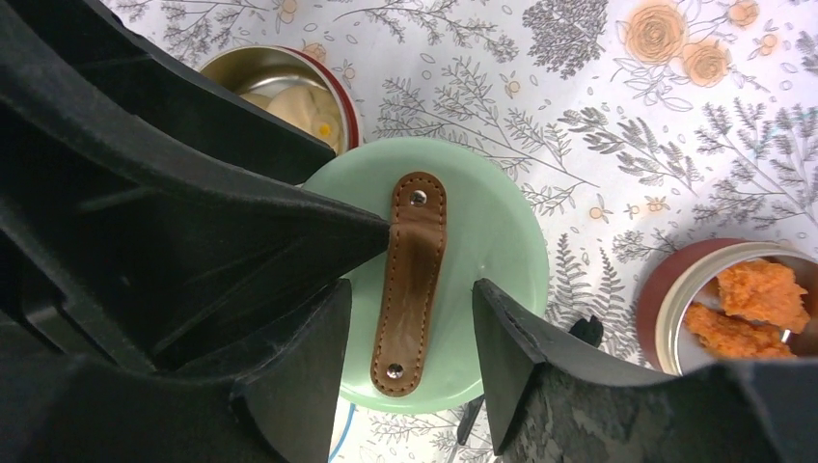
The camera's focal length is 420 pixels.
Would you say the cream-lidded bowl located at (680,282) is less than 10 centimeters from the gripper's fingertips? Reply YES or NO.
NO

Would you say the food located at (759,301) is less than 50 centimeters from the gripper's fingertips? Reply YES or NO.
YES

